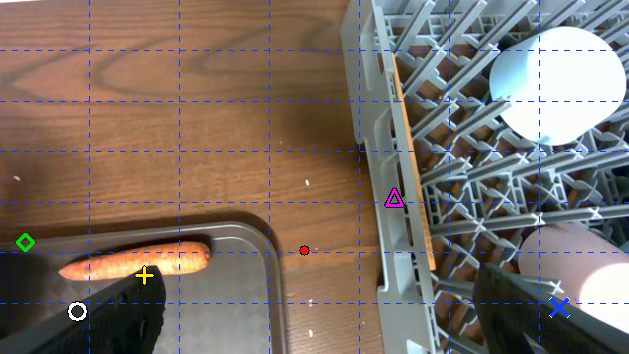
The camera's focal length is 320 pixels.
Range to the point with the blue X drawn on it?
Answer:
67 millimeters
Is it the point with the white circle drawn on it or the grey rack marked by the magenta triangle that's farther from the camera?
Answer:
the grey rack marked by the magenta triangle
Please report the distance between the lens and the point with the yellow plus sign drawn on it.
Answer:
86 millimeters
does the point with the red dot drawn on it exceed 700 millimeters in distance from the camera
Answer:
no
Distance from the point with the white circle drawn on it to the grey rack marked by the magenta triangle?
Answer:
243 millimeters
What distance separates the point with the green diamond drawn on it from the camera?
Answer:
301 millimeters
